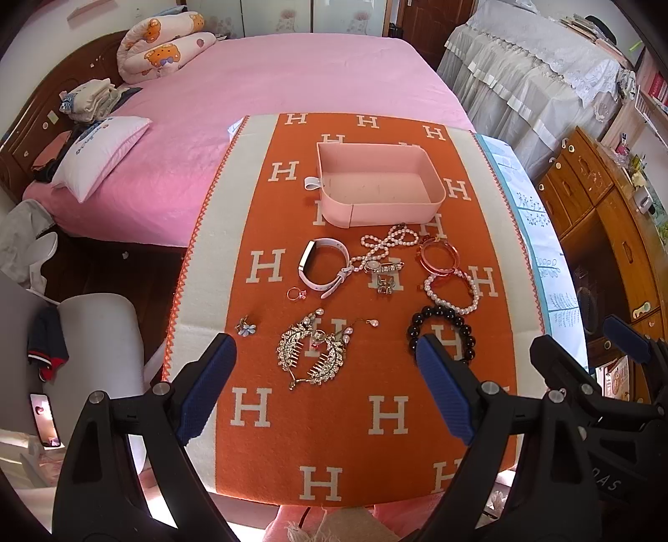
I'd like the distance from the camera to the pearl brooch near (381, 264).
About 318 millimetres
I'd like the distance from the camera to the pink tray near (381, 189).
About 378 millimetres
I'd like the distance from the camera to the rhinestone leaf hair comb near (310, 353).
About 267 millimetres
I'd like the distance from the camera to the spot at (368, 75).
About 881 millimetres
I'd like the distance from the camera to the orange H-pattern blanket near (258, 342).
About 269 millimetres
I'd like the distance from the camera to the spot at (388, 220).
About 337 millimetres
